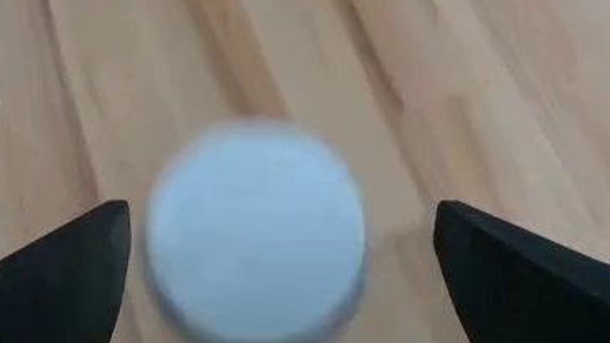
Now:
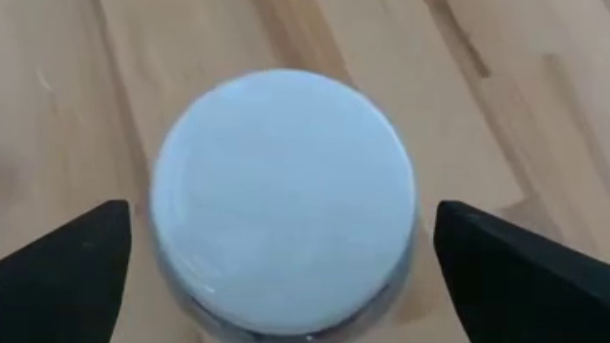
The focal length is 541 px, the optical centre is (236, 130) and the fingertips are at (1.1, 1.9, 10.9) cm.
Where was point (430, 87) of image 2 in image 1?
[353, 117]
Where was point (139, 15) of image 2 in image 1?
[90, 39]
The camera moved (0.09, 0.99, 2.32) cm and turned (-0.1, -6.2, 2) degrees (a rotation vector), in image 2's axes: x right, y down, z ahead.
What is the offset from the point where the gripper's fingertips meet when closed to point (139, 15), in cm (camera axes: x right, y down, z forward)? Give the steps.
Same point in image 1: (90, 39)
Lens distortion: small
Corrected for the turn = (90, 39) rotated by (0.1, 6.2, -2) degrees = (148, 44)
Shift in y = 44 − 15 = 29 px
Pixels from centre = 44 − 130 = -86 px
Depth = (focal length × move down − pixels from centre × move ahead) ÷ shift = (541 × 0.99 − (-86) × 2.32) ÷ 29 = (535.59 − (-199.52)) ÷ 29 = 735.11 ÷ 29 = 25.3 cm
Right of the camera = (x − centre x) × depth ÷ focal length = (139 − 236) × 25.3 ÷ 541 = -4.5 cm
Down from the camera = (y − centre y) × depth ÷ focal length = (15 − 130) × 25.3 ÷ 541 = -5.4 cm
Offset = (right, down, depth) − fingertips = (-4.5, -5.4, 25.3) − (1.1, 1.9, 10.9) = (-5.6, -7.3, 14.4) cm
If I closed now, would that point be between the fingertips? no
